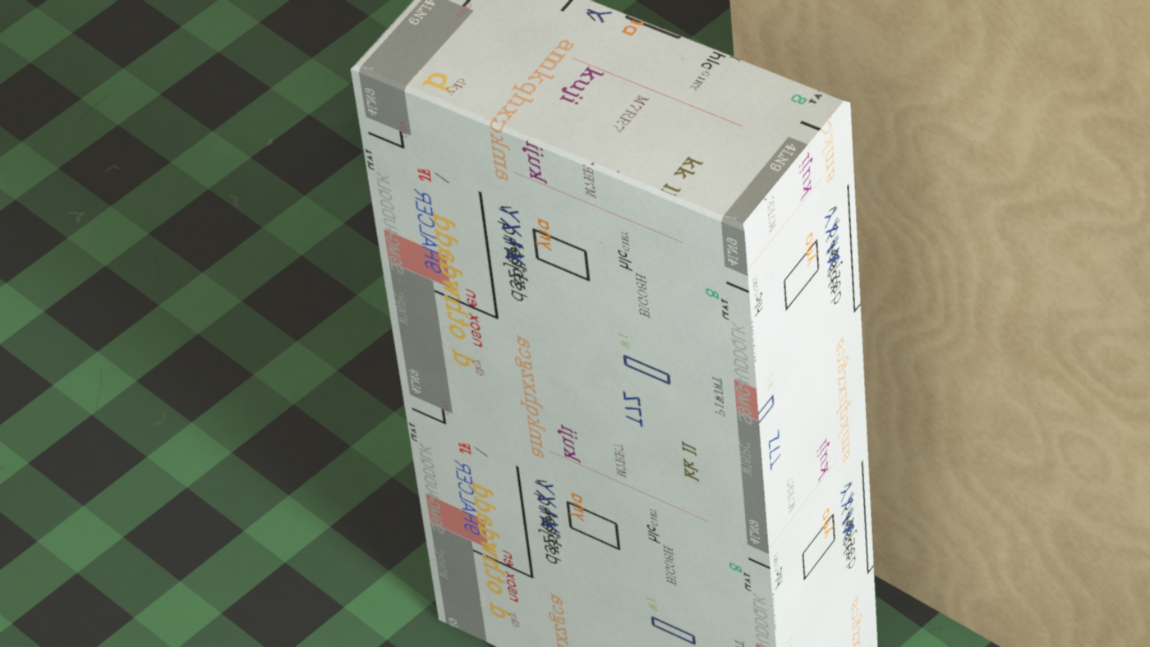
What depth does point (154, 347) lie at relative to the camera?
105.5cm

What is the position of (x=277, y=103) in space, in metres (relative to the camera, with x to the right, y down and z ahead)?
(-0.070, -0.052, 1.104)

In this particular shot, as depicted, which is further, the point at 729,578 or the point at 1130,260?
the point at 729,578

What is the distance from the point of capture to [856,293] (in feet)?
2.934

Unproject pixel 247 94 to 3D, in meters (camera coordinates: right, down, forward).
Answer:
(-0.077, -0.054, 1.107)

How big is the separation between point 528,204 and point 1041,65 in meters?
0.099

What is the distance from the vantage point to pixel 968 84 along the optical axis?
86.2 centimetres

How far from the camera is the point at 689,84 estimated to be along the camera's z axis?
86.3 centimetres

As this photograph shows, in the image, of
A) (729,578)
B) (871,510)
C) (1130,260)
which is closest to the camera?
(1130,260)

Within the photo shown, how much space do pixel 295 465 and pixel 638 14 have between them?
6.11 inches

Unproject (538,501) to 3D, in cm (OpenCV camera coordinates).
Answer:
(-0.7, 3.5, 94.0)

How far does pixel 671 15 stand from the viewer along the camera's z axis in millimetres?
1113

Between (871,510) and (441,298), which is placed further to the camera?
(871,510)

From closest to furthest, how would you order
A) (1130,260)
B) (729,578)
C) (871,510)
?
(1130,260) < (729,578) < (871,510)

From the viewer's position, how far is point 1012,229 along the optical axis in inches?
34.71

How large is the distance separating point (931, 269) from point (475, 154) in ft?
0.319

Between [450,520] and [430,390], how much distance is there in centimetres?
4.0

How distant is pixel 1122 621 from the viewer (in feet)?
3.092

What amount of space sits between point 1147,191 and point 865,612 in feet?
0.489

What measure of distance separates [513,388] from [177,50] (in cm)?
23.1

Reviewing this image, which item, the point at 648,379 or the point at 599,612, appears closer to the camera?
the point at 648,379

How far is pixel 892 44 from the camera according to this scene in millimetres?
870

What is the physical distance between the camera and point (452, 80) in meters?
0.868
